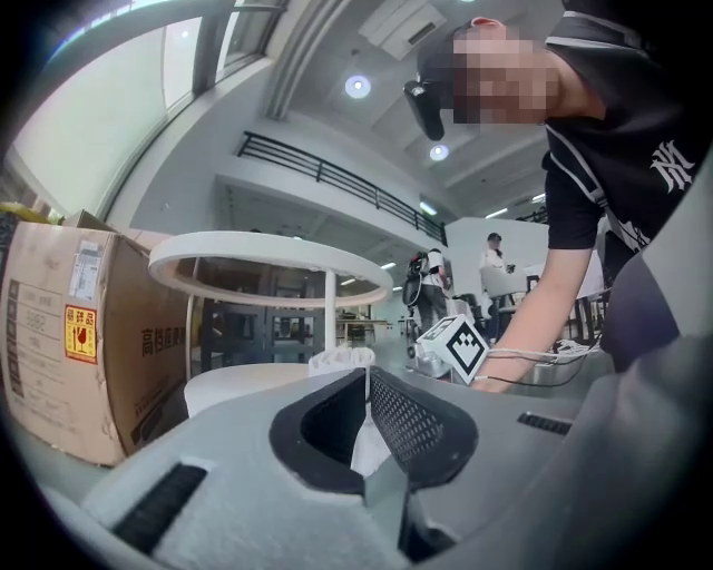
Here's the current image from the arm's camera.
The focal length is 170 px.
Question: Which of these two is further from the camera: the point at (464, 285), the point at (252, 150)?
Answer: the point at (464, 285)

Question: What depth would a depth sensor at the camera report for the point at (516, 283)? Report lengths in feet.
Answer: approximately 3.2 ft

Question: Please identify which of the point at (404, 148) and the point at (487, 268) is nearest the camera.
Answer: the point at (487, 268)

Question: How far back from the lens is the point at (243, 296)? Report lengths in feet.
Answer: approximately 2.0 ft

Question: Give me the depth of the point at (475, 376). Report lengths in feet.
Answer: approximately 0.6 ft

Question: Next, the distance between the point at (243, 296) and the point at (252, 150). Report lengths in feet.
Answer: approximately 11.4 ft

